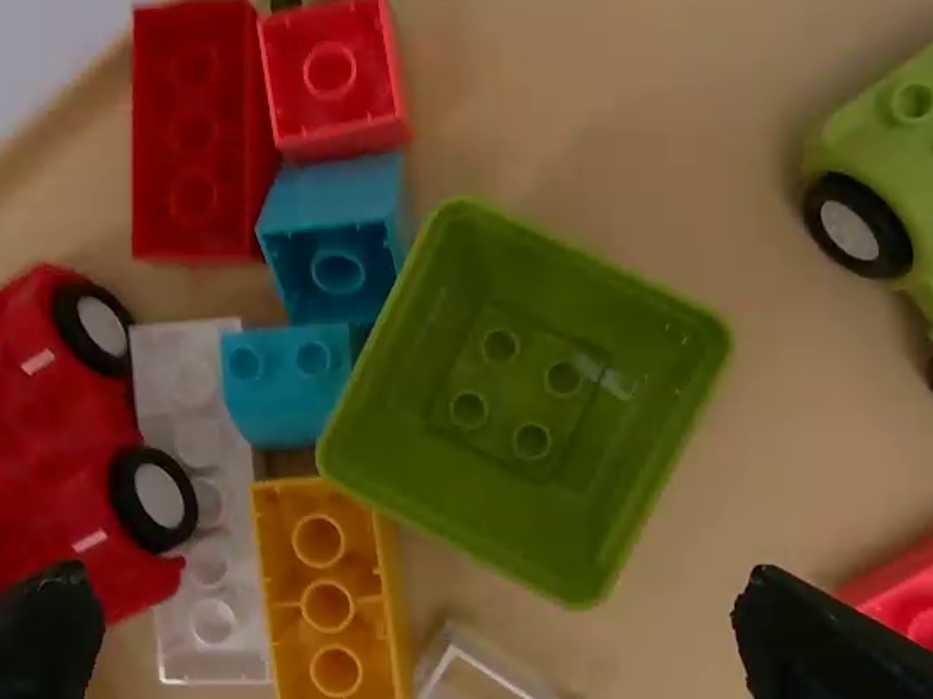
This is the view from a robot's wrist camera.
Gripper pointing at the block at pixel 526,392 with under 0.6 inches of offset from its axis? Answer: No
How much do the fingers need to go left or right to get in line with the car at pixel 869,206? Use a full sentence. Answer: The side-to-side move that centers the gripper on the car at pixel 869,206 is 3.9 inches right.
Along the approach vector, what's the offset from the TCP to the car at pixel 869,206? Use a full sentence. Answer: Counting only the direction the gripper points, the car at pixel 869,206 is ahead of the jaw tips by 2.9 inches.
How far should the end effector advance along its axis to be level with the block at pixel 526,392? Use a full sentence. Answer: In the pointing direction, the distance still to close between the jaws and the block at pixel 526,392 is 2.7 inches.
